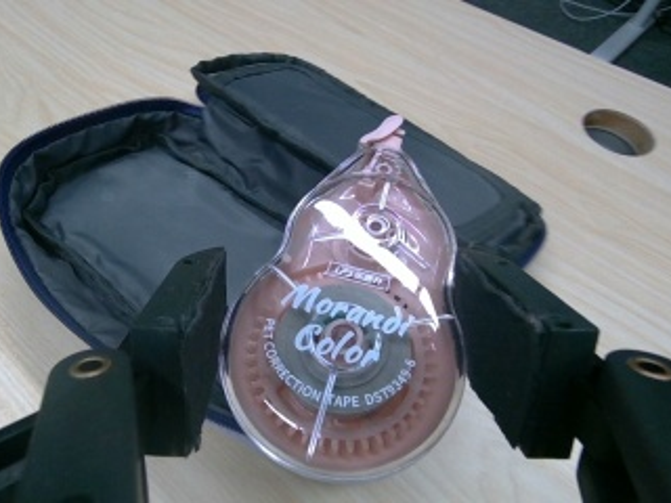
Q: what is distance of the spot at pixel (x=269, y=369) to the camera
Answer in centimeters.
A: 8.0
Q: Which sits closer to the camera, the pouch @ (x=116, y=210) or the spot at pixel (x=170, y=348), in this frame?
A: spot at pixel (x=170, y=348)
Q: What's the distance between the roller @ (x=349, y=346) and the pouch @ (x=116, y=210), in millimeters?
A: 205
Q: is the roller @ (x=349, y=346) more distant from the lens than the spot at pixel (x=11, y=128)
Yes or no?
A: no
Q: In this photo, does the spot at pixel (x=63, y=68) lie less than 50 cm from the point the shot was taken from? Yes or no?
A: yes
